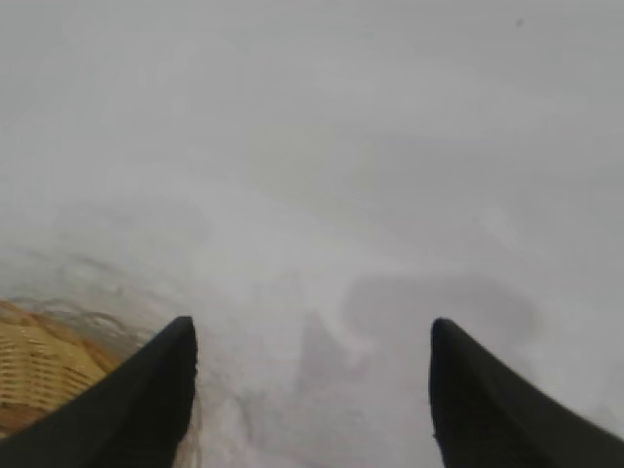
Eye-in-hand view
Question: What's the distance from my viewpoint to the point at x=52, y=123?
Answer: 31.3 cm

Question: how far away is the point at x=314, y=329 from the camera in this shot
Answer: 23.9 cm

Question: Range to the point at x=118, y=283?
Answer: 27.0 cm

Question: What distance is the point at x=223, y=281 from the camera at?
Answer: 25.7 cm

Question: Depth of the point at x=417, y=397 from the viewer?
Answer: 22.0 cm

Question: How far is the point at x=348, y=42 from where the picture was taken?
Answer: 28.2 cm

